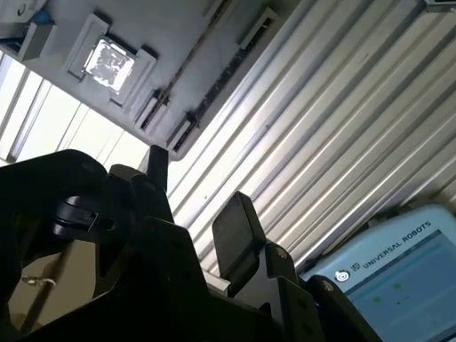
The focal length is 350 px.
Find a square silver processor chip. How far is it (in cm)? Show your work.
Position in the image: (110, 62)
Endpoints: (91, 53), (128, 75)
Size in the image = √((128 - 91)² + (75 - 53)²) = 43 px
Actual size ≈ 3.5 cm
Distance from the camera = focal length · actual size / size in the image = 350 · 3.5 / 43 = 28.5 cm
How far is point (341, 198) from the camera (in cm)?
38.4
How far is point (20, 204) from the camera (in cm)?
8.2
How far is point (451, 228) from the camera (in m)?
0.36
